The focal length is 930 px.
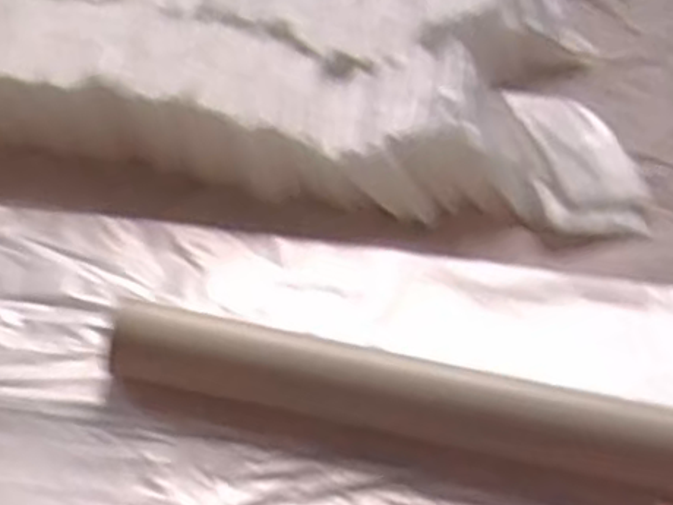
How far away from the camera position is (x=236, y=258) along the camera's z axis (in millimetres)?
523

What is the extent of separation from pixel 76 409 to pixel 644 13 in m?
0.55

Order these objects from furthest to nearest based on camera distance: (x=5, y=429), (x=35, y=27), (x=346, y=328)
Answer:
(x=35, y=27)
(x=346, y=328)
(x=5, y=429)

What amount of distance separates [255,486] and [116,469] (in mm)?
65

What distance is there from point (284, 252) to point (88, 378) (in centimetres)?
14.1

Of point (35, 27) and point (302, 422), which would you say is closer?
point (302, 422)

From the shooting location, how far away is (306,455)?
1.456 feet

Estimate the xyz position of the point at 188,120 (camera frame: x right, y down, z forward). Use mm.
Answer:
(-87, -77, 534)

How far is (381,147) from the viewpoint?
547mm

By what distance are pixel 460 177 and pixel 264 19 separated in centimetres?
15.8

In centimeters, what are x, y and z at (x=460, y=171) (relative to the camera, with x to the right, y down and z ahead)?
(6.9, -4.6, 55.8)

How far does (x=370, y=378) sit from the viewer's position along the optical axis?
0.46 meters

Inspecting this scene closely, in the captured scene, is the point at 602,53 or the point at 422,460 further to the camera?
the point at 602,53

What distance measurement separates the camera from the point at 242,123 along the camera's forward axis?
1.731 feet

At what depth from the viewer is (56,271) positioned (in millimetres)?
491

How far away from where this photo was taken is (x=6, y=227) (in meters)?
0.51

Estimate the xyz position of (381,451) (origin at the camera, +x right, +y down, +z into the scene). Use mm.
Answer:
(20, 95, 453)

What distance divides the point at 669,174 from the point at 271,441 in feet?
1.10

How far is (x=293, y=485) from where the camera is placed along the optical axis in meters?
0.43

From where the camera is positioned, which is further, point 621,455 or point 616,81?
point 616,81

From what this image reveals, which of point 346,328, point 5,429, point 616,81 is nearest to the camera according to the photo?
point 5,429

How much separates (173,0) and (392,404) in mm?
302

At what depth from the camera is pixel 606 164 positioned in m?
0.61
